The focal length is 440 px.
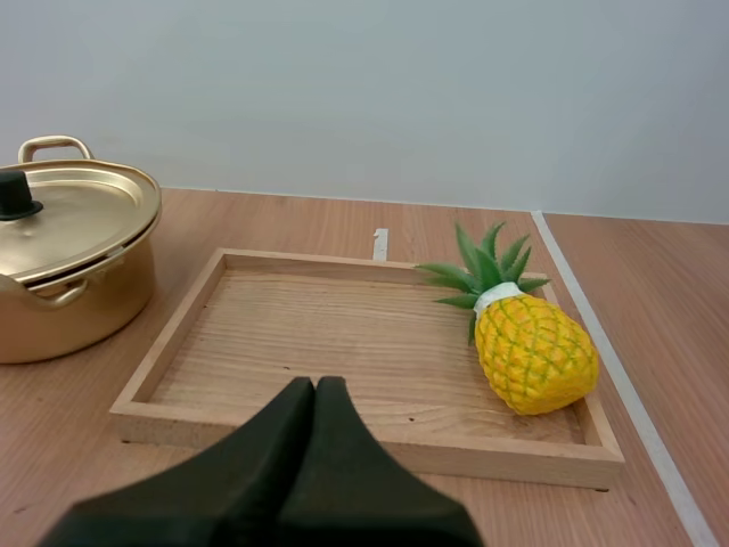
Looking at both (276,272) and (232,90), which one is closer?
(276,272)

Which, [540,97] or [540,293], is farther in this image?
[540,97]

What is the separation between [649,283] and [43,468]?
1.464 ft

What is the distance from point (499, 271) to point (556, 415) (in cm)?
9.0

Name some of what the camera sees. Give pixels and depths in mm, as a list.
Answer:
- wooden tray (342, 341): 296 mm
- yellow pineapple (532, 352): 224 mm

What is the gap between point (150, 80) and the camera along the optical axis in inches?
16.68

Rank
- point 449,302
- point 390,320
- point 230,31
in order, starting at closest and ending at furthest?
point 449,302
point 390,320
point 230,31

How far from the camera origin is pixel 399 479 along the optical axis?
66 mm

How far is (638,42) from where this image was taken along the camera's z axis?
0.38 metres

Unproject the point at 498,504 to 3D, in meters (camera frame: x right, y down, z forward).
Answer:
(0.064, 0.113, 0.219)

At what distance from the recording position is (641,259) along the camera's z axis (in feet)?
1.34

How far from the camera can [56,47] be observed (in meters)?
0.41

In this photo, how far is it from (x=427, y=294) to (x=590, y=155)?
0.24 meters

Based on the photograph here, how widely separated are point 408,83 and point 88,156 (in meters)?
0.29

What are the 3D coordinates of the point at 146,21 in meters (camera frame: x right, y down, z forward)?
(-0.200, -0.230, 0.392)

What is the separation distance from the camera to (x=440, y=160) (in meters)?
0.45

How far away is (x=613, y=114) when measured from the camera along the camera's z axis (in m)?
0.41

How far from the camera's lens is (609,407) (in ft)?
0.88
